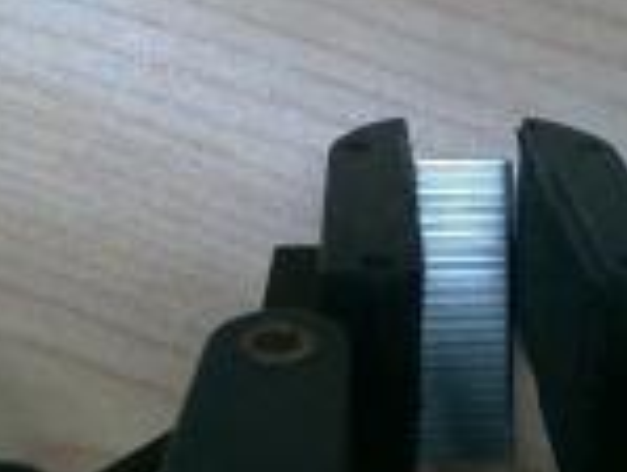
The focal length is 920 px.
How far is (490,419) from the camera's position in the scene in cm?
9.1

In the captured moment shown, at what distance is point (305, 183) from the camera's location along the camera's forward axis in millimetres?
121

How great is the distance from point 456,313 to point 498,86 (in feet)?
0.13

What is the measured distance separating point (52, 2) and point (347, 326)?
0.08 metres

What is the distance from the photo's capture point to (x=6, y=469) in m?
0.07

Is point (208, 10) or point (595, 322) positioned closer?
point (595, 322)

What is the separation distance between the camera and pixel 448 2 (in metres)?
0.12

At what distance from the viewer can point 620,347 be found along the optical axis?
0.237 feet

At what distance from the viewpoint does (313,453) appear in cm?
6.0

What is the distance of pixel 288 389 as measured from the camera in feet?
0.22

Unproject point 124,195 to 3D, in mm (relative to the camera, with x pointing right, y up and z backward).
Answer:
(-25, 6, -123)

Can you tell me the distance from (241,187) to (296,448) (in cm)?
6.5

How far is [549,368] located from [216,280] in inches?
1.93

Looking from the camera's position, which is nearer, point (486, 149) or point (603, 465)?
point (603, 465)

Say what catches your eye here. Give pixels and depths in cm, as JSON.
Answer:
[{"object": "small silvery ribbed metal cylinder", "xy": [464, 309], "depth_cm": 9.2}]

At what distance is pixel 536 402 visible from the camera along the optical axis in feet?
0.31

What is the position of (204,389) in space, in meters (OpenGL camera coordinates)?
(-0.007, -0.011, -0.067)

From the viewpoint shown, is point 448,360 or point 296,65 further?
point 296,65
